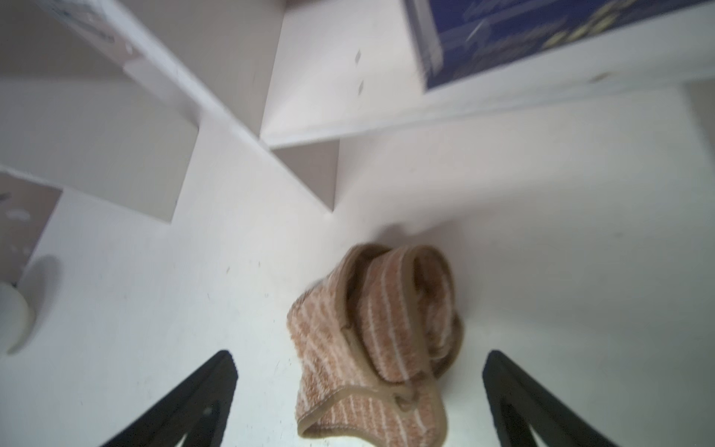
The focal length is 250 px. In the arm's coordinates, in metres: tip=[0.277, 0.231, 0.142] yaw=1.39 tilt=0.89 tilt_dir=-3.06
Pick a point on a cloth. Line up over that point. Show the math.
Cloth: pixel (371, 340)
Spot straight below the gripper: (393, 351)
Gap right in the image ≈ -0.014 m
Gap up in the image ≈ 0.006 m
Image right, in the arm's axes = (cos(yaw), sin(yaw)) = (cos(1.39), sin(1.39)) = (0.180, 0.984)
Image up, in the arm's axes = (-sin(yaw), cos(yaw)) = (-0.984, 0.180)
Move = gap right × image right + gap up × image up = -0.014 × (0.180, 0.984) + 0.006 × (-0.984, 0.180) = (-0.008, -0.013) m
Goal = tip + move = (0.277, 0.231) + (-0.008, -0.013) = (0.269, 0.218) m
Distance to move = √((-0.008)² + (-0.013)²) = 0.015 m
Lined up before the move (within 0.02 m)? 0.015 < 0.02, so yes
